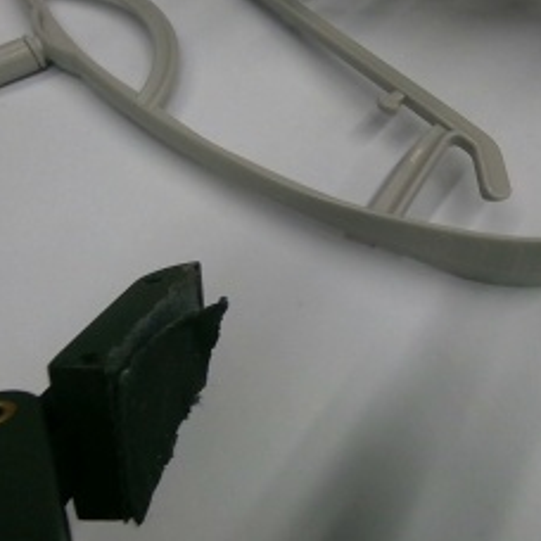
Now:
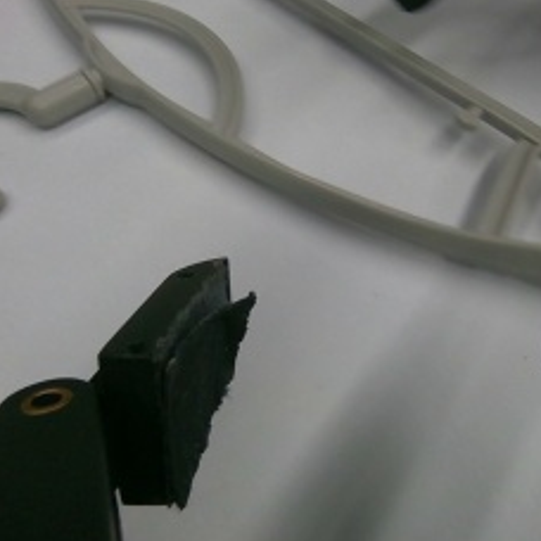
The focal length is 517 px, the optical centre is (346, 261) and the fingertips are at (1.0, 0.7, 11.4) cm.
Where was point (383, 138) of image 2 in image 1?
[310, 118]
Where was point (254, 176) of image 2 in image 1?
[185, 153]
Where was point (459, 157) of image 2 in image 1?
[379, 142]
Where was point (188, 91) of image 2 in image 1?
[125, 63]
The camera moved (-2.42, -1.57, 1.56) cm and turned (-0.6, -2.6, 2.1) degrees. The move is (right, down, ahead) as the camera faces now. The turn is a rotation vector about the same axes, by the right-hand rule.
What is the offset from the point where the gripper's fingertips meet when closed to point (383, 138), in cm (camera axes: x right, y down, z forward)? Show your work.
Same point in image 1: (310, 118)
Lens distortion: small
With the camera's turn undone = (310, 118) rotated by (0.6, 2.6, -2.1) degrees = (328, 113)
Shift in x = 328 - 383 = -55 px
Pixels from centre = 328 - 346 = -18 px
Depth = (focal length × move right - pixels from centre × move ahead) / shift = (517 × (-2.42) - (-18) × 1.56) / (-55) = (-1251.14 - (-28.08)) / (-55) = -1223.06 / (-55) = 22.2 cm
Right of the camera = (x - centre x) × depth / focal length = (383 - 346) × 22.2 / 517 = 1.6 cm
Down from the camera = (y - centre y) × depth / focal length = (138 - 261) × 22.2 / 517 = -5.3 cm
From the fingertips = (right, down, depth) - fingertips = (1.6, -5.3, 22.2) - (1.0, 0.7, 11.4) = (0.6, -6.0, 10.8) cm
Between the fingers? no
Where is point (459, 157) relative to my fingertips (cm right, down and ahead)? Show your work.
Same point in image 1: (379, 142)
Lens distortion: small
With the camera's turn undone = (379, 142) rotated by (0.6, 2.6, -2.1) degrees = (398, 134)
Shift in x = 398 - 459 = -61 px
Pixels from centre = 398 - 346 = 52 px
Depth = (focal length × move right - pixels from centre × move ahead) / shift = (517 × (-2.42) - 52 × 1.56) / (-61) = (-1251.14 - 81.12) / (-61) = -1332.26 / (-61) = 21.8 cm
Right of the camera = (x - centre x) × depth / focal length = (459 - 346) × 21.8 / 517 = 4.8 cm
Down from the camera = (y - centre y) × depth / focal length = (157 - 261) × 21.8 / 517 = -4.4 cm
From the fingertips = (right, down, depth) - fingertips = (4.8, -4.4, 21.8) - (1.0, 0.7, 11.4) = (3.8, -5.1, 10.4) cm
Between the fingers? no
